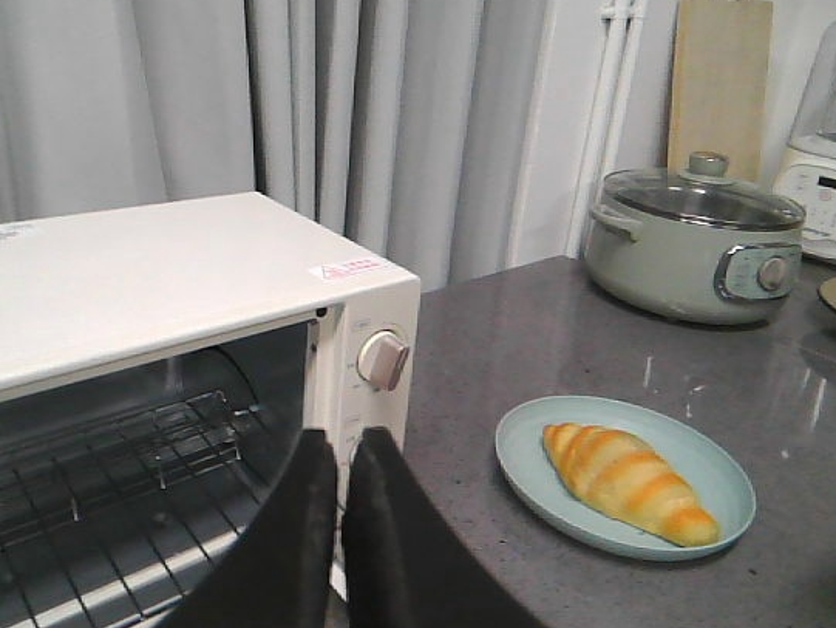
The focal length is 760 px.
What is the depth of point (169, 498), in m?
0.52
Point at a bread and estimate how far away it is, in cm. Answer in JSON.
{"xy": [609, 467], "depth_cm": 58.2}
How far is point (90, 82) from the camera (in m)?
0.62
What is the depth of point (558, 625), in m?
0.49
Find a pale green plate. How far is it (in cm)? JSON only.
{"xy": [725, 491], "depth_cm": 61.9}
